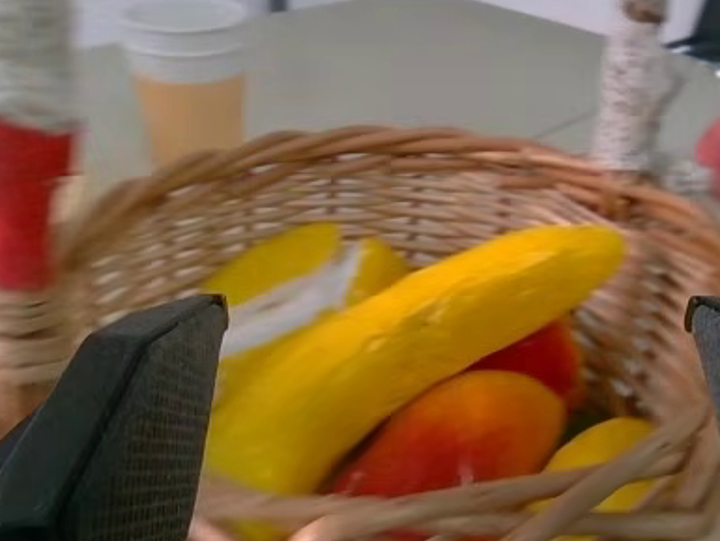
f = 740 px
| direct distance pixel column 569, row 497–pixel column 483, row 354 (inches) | 4.2 |
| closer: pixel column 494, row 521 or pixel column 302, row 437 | pixel column 494, row 521 |
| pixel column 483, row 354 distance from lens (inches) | 8.7 |
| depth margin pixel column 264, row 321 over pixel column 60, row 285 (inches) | 4.0 |
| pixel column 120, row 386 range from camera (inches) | 2.8 |
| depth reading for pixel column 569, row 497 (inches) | 4.6 |
